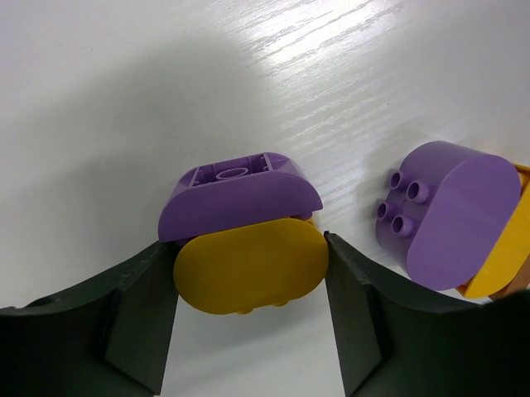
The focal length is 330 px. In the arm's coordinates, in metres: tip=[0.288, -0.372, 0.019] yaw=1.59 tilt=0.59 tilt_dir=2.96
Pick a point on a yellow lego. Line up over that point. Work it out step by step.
Yellow lego: at (248, 277)
Going straight down, the gripper lands at: (253, 239)
Offset right in the image: about -0.005 m
Offset up in the image: about -0.004 m
Image right, in the arm's axes = (cos(yaw), sin(yaw)) = (cos(1.59), sin(1.59)) = (-0.019, 1.000)
Image up, in the arm's axes = (-sin(yaw), cos(yaw)) = (-1.000, -0.019)
Move = offset right * image right + offset up * image up = -0.005 * (-0.019, 1.000) + (-0.004) * (-1.000, -0.019) = (0.004, -0.005) m
Target = tip + move = (0.288, -0.372) + (0.004, -0.005) = (0.292, -0.377) m
Length of the move = sqrt(0.004^2 + (-0.005)^2) = 0.006 m
Lined up to begin with (within 0.02 m)? 0.006 < 0.02, so yes
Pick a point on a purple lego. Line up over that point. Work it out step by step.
Purple lego: at (236, 194)
Going straight down, the gripper lands at: (253, 239)
Offset right in the image: about -0.008 m
Offset up in the image: about 0.029 m
Image right, in the arm's axes = (cos(yaw), sin(yaw)) = (cos(1.59), sin(1.59)) = (-0.019, 1.000)
Image up, in the arm's axes = (-sin(yaw), cos(yaw)) = (-1.000, -0.019)
Move = offset right * image right + offset up * image up = -0.008 * (-0.019, 1.000) + 0.029 * (-1.000, -0.019) = (-0.029, -0.009) m
Target = tip + move = (0.288, -0.372) + (-0.029, -0.009) = (0.259, -0.381) m
Length of the move = sqrt((-0.029)^2 + (-0.009)^2) = 0.030 m
Lined up to begin with (within 0.02 m)? 0.030 >= 0.02, so no
